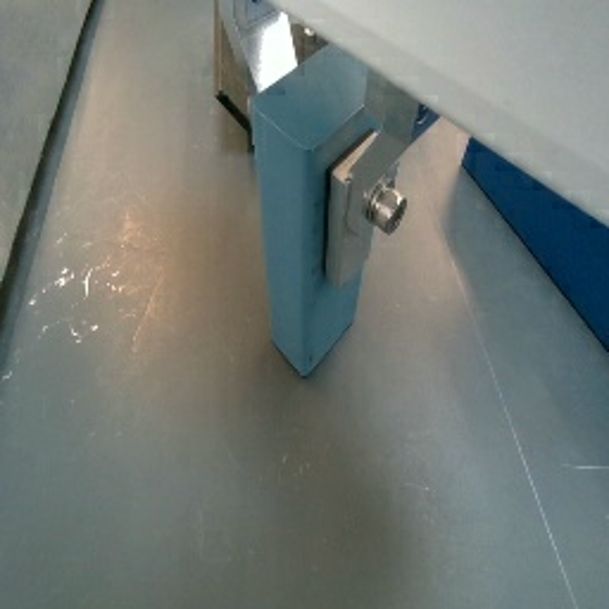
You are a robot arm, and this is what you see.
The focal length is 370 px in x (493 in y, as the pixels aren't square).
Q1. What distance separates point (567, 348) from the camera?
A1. 189 mm

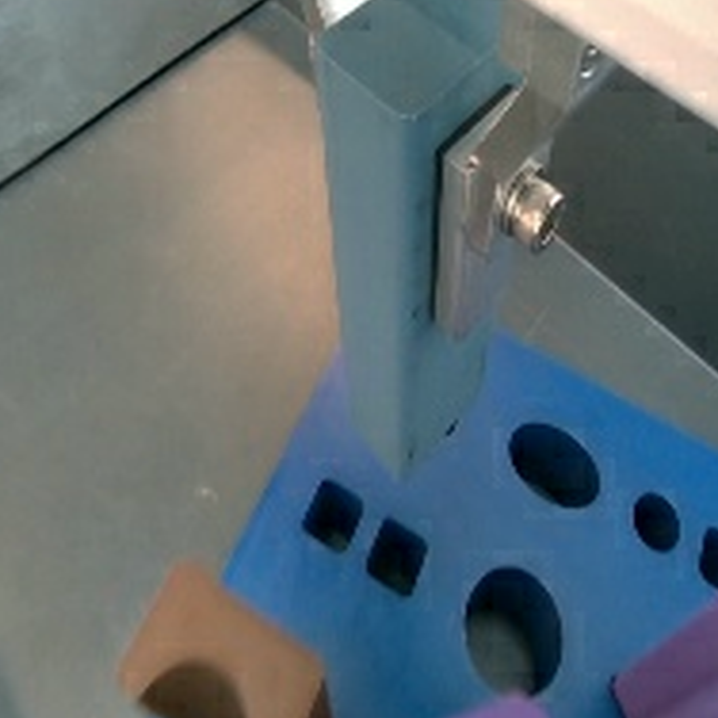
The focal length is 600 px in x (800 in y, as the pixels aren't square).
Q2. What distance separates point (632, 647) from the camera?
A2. 252 mm

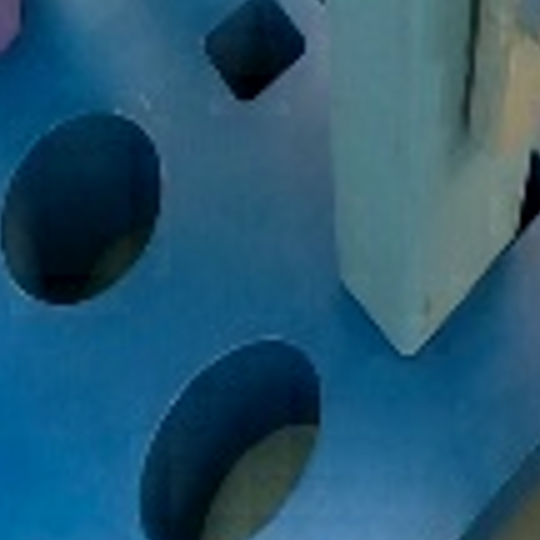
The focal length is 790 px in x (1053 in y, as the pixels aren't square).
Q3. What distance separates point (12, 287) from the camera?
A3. 211 mm

